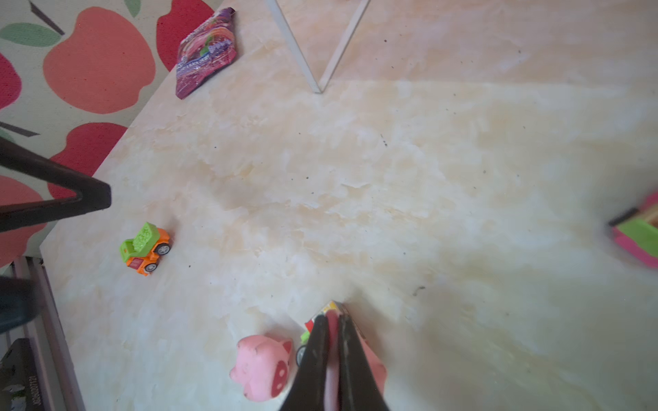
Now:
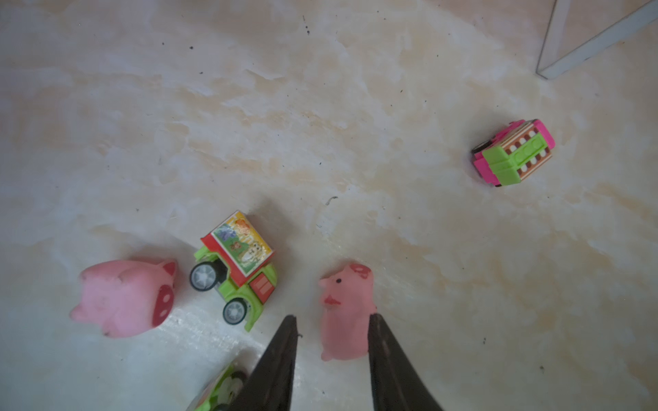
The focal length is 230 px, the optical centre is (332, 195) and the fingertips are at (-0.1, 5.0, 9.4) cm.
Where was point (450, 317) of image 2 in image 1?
out of view
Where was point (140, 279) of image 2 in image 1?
[266, 353]
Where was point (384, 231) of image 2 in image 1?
[487, 329]
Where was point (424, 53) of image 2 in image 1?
[506, 129]
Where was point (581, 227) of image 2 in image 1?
out of view
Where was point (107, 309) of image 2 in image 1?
[247, 373]
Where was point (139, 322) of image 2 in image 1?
[264, 390]
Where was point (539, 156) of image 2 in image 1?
out of view
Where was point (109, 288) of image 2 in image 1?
[249, 357]
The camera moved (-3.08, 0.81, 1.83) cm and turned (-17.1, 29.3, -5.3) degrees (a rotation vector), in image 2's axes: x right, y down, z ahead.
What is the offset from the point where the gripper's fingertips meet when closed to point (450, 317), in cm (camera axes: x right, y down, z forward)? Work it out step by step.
Match in image 1: out of view, so can't triangulate
Depth by eye ≈ 15.4 cm
Right of the camera ≈ 8.0 cm
Down from the camera ≈ 7.7 cm
Offset = (right, down, depth) − fingertips = (8.0, 7.7, 15.4) − (-0.1, 5.0, 9.4) = (8.1, 2.7, 6.0) cm
Between the fingers? no
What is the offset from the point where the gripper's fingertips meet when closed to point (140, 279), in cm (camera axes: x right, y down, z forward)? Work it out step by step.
Match in image 1: (266, 353)
Lens distortion: small
Corrected for the turn = (266, 353) rotated by (17.1, -29.3, 5.3) degrees = (112, 287)
Disparity in x = 112 − 140 = -28 px
Pixels from centre = 112 − 332 = -220 px
Depth = (focal length × move right − pixels from centre × move ahead) / disparity = (230 × (-3.08) − (-220) × 1.83) / (-28) = (-708.4 − (-402.6)) / (-28) = -305.8 / (-28) = 10.9 cm
Right of the camera ≈ -9.1 cm
Down from the camera ≈ 3.8 cm
Offset = (right, down, depth) − fingertips = (-9.1, 3.8, 10.9) − (-0.1, 5.0, 9.4) = (-9.0, -1.2, 1.5) cm
Between the fingers? no
